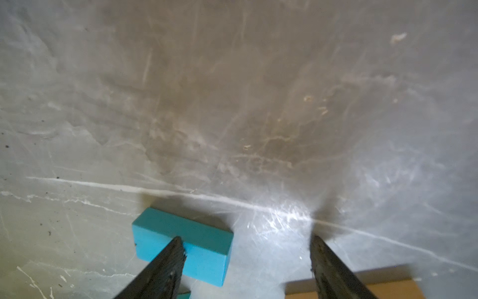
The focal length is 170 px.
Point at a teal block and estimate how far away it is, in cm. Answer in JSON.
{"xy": [156, 226], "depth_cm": 10.2}
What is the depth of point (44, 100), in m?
0.10
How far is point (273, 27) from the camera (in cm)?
6.5
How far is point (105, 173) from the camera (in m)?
0.11
